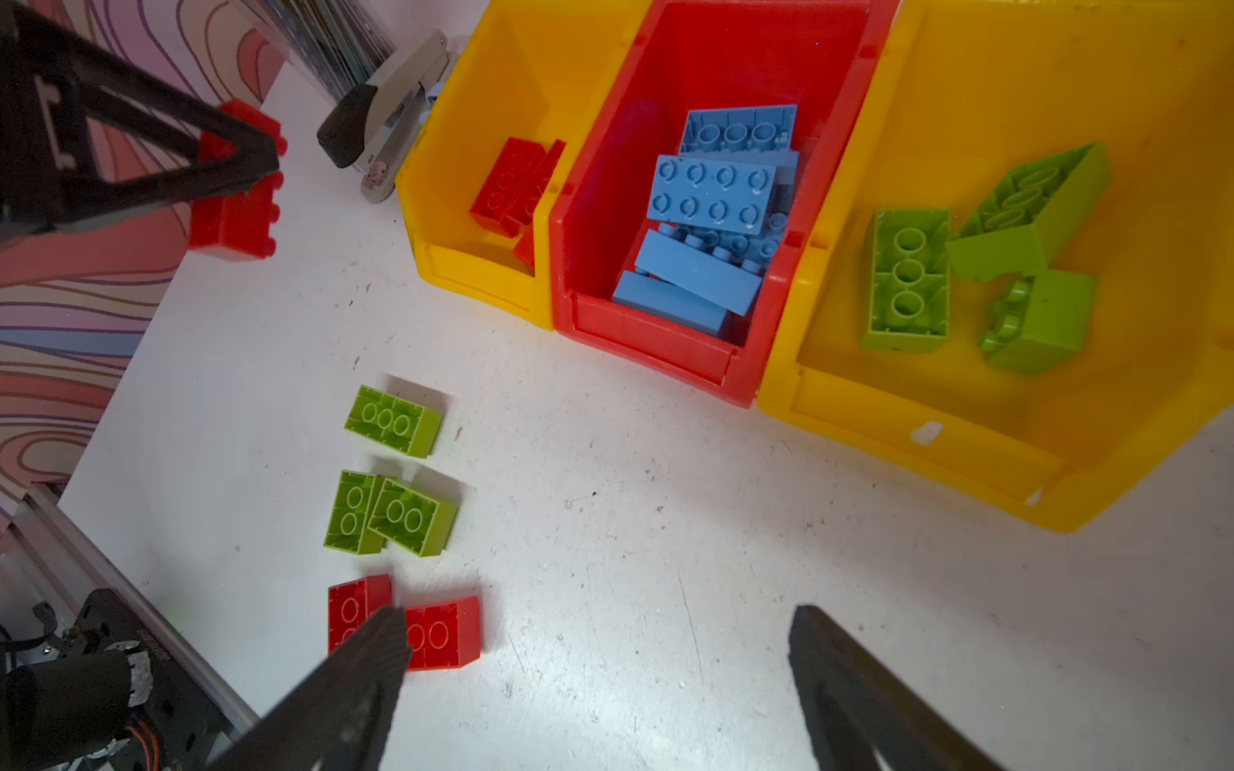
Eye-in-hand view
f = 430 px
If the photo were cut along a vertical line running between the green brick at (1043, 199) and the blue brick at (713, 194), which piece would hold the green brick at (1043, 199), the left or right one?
Right
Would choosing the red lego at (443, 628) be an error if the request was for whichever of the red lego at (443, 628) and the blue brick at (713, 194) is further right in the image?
Yes
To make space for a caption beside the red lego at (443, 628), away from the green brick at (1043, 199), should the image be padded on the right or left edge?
Left
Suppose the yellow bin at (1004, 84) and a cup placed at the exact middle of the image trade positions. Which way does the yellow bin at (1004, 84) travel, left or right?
Left
